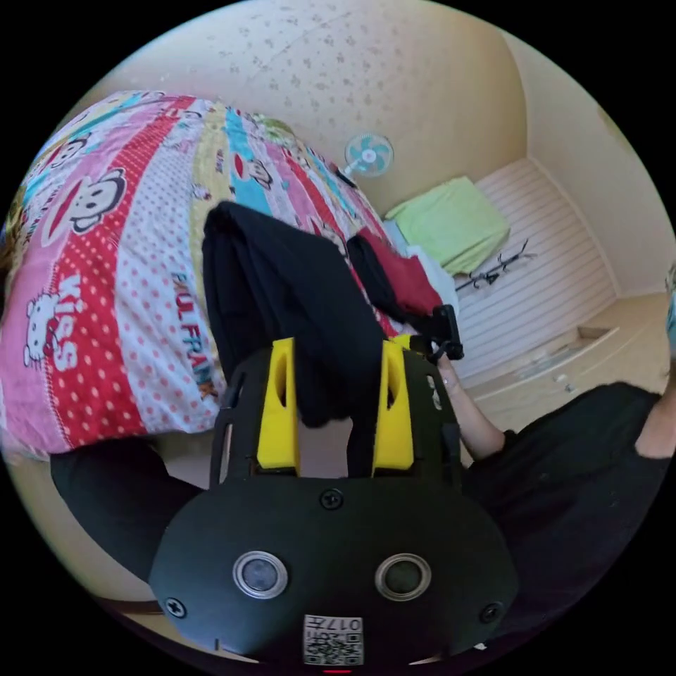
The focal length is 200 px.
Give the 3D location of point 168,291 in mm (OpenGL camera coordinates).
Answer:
(-223, 69, -192)

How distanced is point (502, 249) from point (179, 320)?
8.530 feet

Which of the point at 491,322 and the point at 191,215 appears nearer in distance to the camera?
the point at 191,215

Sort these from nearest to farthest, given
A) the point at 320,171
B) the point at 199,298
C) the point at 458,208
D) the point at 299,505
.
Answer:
the point at 299,505 → the point at 199,298 → the point at 320,171 → the point at 458,208

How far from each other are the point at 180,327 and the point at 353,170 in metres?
1.65

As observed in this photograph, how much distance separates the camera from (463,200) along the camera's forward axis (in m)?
1.56

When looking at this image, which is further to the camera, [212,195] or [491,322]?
[491,322]

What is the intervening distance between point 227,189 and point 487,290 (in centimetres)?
242.4

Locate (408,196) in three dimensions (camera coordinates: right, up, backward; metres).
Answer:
(0.753, 1.677, -1.785)

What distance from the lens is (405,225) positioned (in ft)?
6.15

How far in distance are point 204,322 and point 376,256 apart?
0.58 meters

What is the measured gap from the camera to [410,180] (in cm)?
155.4

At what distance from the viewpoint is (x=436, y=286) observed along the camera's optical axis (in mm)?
744

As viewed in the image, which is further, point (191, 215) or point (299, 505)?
point (191, 215)

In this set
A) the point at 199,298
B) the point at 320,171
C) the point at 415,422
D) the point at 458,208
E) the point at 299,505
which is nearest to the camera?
the point at 299,505

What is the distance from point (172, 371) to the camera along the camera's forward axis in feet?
0.59

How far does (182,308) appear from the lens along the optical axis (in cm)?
20.4

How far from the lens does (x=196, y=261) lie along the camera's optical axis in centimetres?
24.0

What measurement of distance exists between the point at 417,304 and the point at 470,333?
1908mm

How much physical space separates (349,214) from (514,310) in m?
2.07

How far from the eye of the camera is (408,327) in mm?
730

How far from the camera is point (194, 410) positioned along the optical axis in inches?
7.79

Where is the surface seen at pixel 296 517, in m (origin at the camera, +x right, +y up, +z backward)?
(-0.012, -0.046, -0.041)
